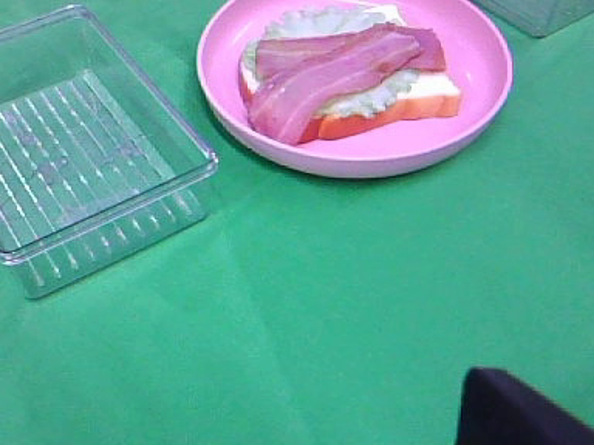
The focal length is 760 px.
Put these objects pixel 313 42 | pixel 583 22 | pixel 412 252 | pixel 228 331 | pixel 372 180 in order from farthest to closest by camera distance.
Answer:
pixel 583 22 > pixel 313 42 > pixel 372 180 > pixel 412 252 > pixel 228 331

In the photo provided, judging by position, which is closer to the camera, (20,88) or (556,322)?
(556,322)

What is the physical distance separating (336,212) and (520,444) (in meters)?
0.38

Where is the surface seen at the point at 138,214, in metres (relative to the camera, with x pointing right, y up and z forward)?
(-0.090, 0.005, 0.429)

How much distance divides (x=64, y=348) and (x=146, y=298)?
0.05m

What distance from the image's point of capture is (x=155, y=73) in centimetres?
55.6

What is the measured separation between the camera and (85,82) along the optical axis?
54.5 centimetres

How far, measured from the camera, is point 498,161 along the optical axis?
1.674 ft

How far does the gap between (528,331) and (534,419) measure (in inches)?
13.38

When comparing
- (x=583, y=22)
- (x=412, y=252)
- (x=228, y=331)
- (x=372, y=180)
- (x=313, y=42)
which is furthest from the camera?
(x=583, y=22)

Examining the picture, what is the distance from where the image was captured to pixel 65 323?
0.41 meters

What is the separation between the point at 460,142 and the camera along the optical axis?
0.48m

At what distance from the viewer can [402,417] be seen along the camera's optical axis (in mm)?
389

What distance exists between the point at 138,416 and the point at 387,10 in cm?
34.9

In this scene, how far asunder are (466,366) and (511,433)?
31.5 cm

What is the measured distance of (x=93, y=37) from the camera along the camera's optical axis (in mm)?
525

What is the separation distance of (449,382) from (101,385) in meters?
0.18

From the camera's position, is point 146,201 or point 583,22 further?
point 583,22

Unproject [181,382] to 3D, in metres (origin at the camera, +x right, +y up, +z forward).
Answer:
(-0.060, -0.084, 0.394)

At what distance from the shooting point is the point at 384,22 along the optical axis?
0.55 metres

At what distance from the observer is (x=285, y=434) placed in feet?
1.25

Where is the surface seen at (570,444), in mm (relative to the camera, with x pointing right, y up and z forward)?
(32, -27, 96)

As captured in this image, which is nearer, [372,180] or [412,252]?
[412,252]
